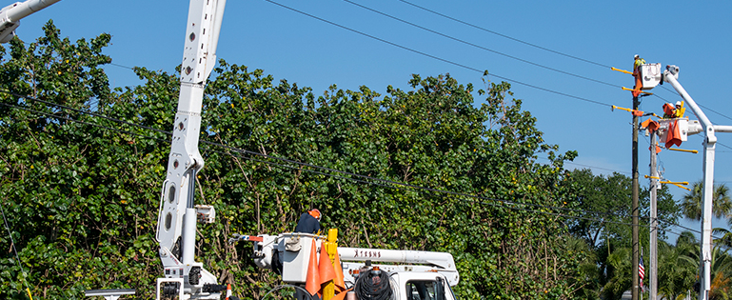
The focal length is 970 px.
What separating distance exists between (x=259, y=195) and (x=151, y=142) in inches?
127

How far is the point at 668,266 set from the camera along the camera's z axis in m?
39.0

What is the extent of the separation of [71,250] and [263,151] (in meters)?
6.10

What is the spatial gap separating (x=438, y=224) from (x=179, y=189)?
16.0 metres

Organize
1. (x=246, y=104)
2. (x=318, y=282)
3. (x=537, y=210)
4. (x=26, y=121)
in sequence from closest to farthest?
(x=318, y=282) → (x=26, y=121) → (x=246, y=104) → (x=537, y=210)

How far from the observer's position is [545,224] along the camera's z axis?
111ft

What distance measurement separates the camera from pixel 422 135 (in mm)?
34116

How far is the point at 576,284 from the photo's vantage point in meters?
36.0

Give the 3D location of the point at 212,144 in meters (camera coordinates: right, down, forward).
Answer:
(-3.94, -0.14, 25.17)

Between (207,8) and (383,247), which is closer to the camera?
(207,8)

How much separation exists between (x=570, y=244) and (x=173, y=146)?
24024mm

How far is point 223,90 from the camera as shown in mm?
27826

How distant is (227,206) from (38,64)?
5.89 meters

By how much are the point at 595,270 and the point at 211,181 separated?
1893 cm

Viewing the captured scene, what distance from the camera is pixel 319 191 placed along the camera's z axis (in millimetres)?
27292

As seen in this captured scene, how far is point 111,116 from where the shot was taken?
24.5 meters

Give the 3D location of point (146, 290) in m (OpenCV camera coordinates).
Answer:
(-5.07, 3.26, 22.52)

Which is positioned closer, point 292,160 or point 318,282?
point 318,282

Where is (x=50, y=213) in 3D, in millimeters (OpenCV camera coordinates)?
(-7187, 1463, 22414)

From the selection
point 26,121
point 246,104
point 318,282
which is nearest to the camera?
point 318,282

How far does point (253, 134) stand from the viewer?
26758mm

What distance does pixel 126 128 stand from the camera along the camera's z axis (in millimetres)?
24207
